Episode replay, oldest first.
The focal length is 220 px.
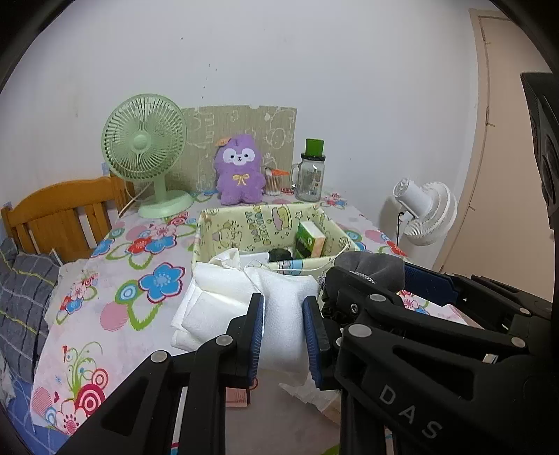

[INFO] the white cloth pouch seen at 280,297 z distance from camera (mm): 115
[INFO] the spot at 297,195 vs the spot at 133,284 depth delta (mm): 343
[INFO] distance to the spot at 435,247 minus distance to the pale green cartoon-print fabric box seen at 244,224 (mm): 787
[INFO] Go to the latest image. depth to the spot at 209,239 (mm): 322
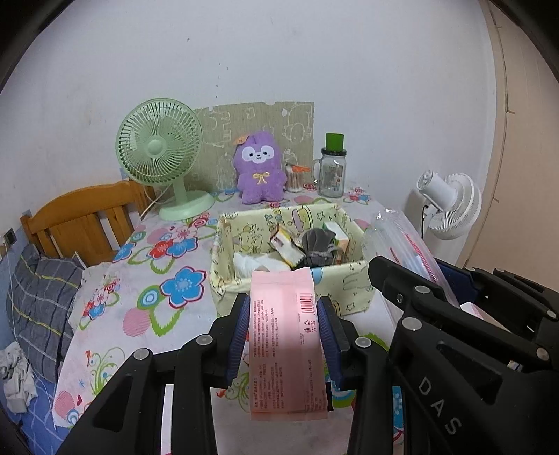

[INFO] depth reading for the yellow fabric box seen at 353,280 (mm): 232
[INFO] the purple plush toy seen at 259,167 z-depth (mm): 557
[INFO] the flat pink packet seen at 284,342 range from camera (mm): 103
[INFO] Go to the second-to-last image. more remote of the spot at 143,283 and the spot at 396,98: spot at 396,98
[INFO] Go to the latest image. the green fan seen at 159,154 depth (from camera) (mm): 388
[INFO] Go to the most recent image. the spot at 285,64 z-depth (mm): 485
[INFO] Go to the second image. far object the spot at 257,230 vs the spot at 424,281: spot at 257,230
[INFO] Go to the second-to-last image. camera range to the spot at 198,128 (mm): 567
